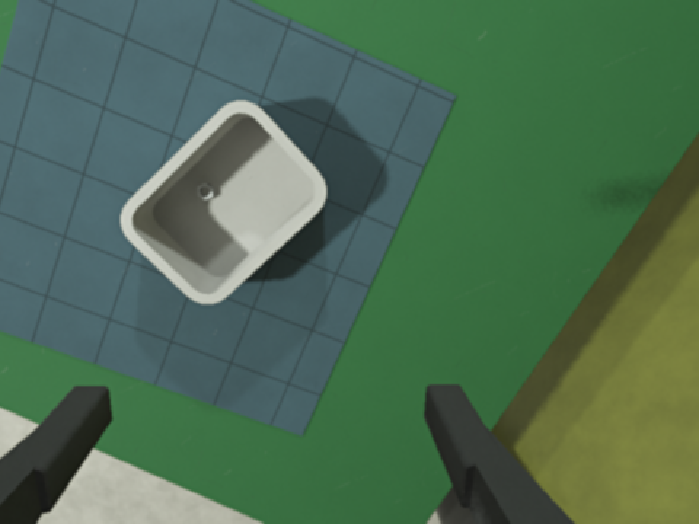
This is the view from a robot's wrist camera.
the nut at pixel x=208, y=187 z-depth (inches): 16.0
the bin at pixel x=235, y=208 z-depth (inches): 16.5
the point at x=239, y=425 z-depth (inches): 18.6
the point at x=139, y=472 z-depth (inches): 54.4
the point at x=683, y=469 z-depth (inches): 19.6
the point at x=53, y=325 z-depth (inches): 16.9
